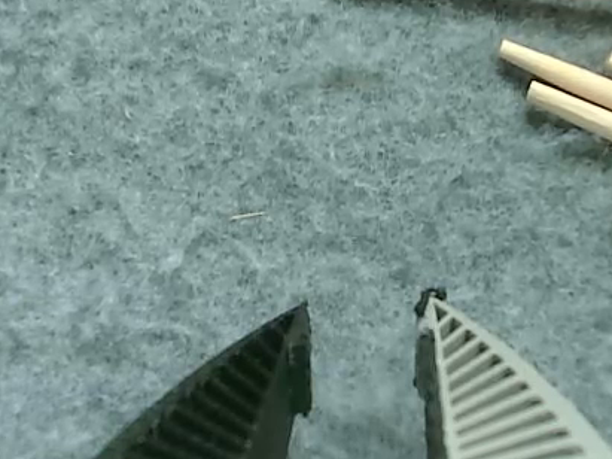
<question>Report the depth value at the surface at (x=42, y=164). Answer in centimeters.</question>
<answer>15.5 centimeters</answer>
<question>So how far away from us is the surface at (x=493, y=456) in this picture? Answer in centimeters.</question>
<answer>7.8 centimeters</answer>
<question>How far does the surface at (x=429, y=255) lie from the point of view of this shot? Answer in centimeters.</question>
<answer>14.2 centimeters</answer>
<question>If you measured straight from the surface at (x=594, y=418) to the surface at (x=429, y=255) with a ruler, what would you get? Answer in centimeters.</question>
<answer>4.6 centimeters</answer>
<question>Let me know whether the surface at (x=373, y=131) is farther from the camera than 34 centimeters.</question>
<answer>no</answer>
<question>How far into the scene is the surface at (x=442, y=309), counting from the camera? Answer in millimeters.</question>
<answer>111 millimeters</answer>
